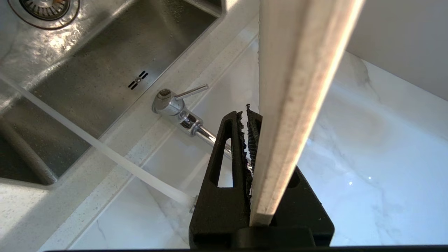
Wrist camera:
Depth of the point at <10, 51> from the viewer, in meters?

0.416 m

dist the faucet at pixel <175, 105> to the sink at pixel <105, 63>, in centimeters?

20.3 cm

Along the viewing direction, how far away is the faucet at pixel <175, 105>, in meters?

0.430 m

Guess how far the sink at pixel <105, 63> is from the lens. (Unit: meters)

0.493 m

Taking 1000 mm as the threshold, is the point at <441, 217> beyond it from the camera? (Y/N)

N

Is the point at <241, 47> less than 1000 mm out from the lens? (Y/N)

Y

